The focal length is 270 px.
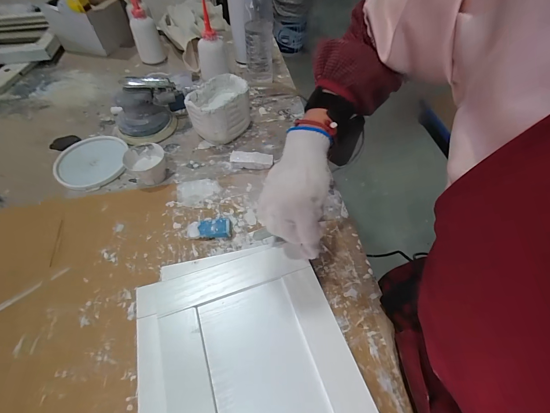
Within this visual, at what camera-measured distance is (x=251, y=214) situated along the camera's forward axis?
16.50 inches

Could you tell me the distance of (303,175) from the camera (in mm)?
289

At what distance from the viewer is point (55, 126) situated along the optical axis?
53.4 centimetres

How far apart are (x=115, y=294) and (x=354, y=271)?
1.046 ft

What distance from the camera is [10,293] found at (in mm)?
342

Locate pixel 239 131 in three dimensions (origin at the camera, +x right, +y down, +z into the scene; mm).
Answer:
(-69, -145, 519)

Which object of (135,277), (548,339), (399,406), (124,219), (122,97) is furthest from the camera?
(122,97)

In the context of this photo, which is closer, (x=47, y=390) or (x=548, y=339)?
(x=548, y=339)

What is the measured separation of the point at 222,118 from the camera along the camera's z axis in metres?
0.47

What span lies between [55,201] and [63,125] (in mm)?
202

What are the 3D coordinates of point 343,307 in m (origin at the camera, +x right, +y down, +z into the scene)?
(0.088, 0.129, 0.343)

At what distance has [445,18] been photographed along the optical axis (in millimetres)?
212

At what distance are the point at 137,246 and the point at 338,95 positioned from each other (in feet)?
1.11

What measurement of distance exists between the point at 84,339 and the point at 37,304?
81mm

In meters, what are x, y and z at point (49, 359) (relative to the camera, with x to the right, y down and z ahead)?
(-0.256, 0.173, 0.304)

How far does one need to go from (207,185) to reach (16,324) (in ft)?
0.96

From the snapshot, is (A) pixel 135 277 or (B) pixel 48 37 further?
(B) pixel 48 37

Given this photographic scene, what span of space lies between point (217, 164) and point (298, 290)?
0.925 ft

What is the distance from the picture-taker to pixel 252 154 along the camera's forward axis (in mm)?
477

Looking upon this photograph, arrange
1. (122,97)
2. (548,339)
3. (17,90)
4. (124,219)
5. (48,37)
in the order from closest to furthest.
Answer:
1. (548,339)
2. (124,219)
3. (122,97)
4. (17,90)
5. (48,37)

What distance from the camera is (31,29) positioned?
78.2 cm

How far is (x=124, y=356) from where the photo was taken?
1.010 ft

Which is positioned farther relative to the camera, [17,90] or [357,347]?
[17,90]
